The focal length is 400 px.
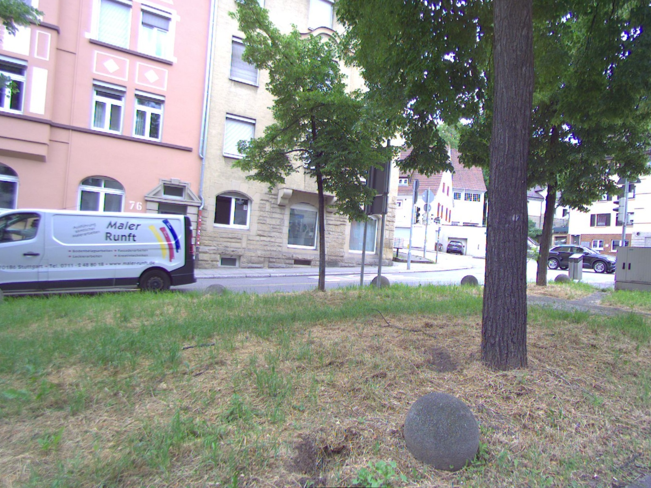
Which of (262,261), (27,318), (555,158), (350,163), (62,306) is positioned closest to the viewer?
(27,318)

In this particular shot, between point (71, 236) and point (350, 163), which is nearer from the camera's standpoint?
point (350, 163)

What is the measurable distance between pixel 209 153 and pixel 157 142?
202 cm

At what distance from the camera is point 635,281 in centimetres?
1167

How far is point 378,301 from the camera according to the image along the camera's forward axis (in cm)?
670

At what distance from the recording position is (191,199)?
16.9m

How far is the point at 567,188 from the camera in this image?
9.99 meters

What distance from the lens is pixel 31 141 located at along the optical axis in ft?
47.6

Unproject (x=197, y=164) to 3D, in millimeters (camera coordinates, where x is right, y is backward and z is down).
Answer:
(-5288, -17111, -3191)

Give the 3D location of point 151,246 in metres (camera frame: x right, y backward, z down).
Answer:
(-4.00, -9.54, 0.05)

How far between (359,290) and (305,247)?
11.2m

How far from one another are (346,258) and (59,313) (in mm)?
15204

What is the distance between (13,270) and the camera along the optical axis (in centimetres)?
845

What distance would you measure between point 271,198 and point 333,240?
144 inches

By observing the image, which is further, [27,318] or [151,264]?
[151,264]

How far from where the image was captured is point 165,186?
1685 cm

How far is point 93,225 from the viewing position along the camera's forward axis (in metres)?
9.08

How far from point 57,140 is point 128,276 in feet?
28.7

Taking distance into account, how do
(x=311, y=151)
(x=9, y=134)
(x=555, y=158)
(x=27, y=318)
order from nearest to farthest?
(x=27, y=318), (x=311, y=151), (x=555, y=158), (x=9, y=134)

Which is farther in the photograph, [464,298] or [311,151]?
[311,151]

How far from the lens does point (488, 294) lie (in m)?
3.90

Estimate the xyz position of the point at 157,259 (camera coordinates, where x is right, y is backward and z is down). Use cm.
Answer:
(-389, -961, 35)

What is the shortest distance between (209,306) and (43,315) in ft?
7.03
